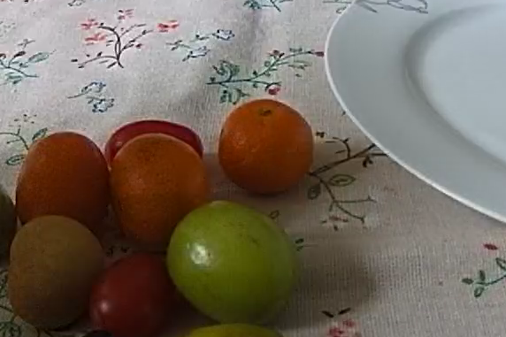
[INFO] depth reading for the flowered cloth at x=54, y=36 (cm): 29.3
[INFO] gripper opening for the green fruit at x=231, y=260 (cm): 3.2
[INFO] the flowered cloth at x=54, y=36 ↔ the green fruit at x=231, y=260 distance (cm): 20.2
